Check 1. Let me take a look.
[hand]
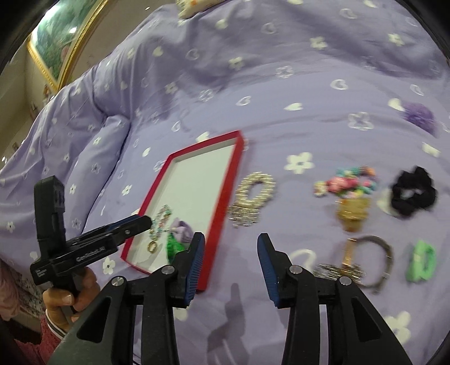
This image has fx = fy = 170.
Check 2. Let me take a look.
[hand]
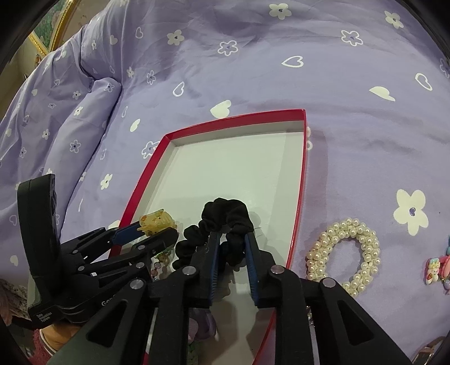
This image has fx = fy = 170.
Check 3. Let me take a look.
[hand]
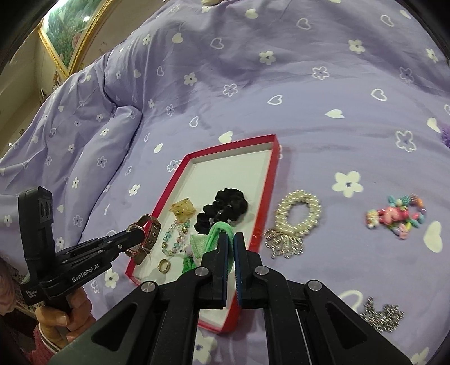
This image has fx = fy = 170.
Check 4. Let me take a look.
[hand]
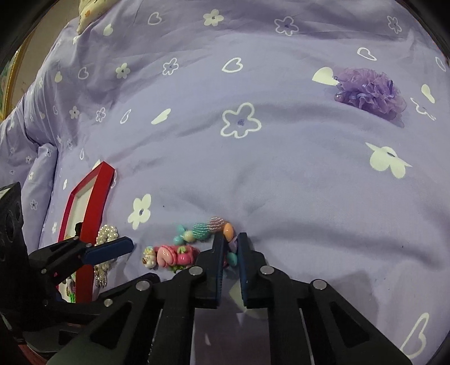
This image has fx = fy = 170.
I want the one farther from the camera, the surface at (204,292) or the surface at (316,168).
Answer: the surface at (316,168)
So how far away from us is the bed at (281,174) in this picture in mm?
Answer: 126 millimeters
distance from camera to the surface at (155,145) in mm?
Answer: 211 millimeters
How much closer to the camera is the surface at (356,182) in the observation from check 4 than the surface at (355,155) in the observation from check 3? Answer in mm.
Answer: 100 millimeters
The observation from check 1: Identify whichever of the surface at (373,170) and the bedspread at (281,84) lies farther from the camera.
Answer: the bedspread at (281,84)
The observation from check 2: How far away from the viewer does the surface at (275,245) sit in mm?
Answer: 129 millimeters
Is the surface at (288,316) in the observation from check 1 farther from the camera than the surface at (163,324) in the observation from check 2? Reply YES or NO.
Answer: YES
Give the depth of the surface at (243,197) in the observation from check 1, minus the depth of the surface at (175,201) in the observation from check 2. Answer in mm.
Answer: 47 millimeters
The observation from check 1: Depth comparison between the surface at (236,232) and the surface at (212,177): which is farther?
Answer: the surface at (212,177)
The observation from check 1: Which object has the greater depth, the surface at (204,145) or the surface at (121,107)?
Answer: the surface at (121,107)
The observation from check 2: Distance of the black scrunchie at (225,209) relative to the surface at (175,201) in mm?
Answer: 86 millimeters
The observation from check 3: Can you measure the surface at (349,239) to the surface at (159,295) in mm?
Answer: 182 millimeters
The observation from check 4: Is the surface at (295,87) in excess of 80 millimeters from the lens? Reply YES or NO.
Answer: YES
